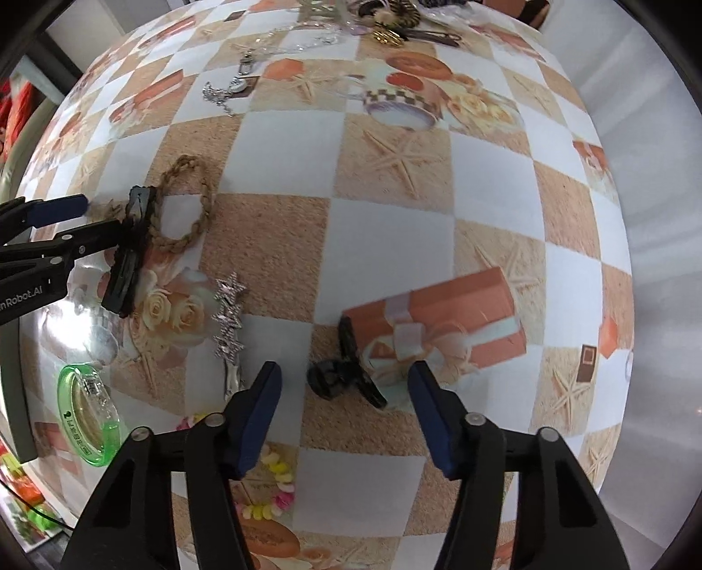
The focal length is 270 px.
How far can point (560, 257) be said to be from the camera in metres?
0.131

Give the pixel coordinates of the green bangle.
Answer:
(88, 416)

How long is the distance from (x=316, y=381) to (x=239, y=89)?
196mm

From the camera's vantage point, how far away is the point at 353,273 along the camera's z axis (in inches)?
5.10

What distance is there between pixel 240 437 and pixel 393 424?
80 millimetres

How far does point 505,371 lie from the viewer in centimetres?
12.5

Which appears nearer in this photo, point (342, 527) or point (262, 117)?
point (342, 527)

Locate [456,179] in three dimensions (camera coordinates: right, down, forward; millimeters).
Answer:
(64, -68, 135)

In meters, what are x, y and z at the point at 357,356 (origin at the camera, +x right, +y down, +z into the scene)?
(0.006, 0.026, 0.123)

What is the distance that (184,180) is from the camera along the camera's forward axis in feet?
0.436

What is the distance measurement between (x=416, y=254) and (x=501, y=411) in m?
0.100

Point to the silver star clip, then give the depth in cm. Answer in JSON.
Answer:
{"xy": [228, 324], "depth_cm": 12.6}

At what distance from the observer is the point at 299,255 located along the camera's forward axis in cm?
13.0

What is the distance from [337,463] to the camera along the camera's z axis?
12.0 centimetres

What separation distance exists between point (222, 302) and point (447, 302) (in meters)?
0.113

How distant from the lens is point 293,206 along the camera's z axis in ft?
0.435

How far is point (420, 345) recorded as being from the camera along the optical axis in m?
0.126
